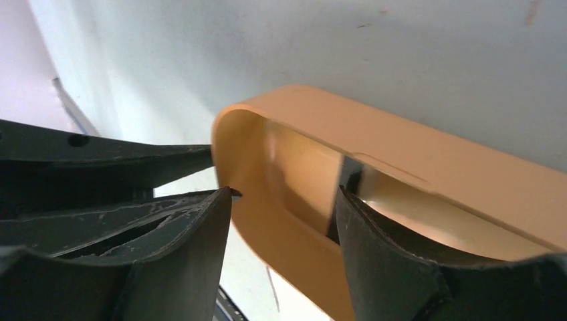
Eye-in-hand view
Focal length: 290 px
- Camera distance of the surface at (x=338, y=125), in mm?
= 108
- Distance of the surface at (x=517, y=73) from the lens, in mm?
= 89
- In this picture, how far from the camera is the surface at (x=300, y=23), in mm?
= 136
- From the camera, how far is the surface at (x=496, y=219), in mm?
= 71
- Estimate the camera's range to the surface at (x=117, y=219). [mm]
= 141
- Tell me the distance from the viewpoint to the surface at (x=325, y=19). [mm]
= 126
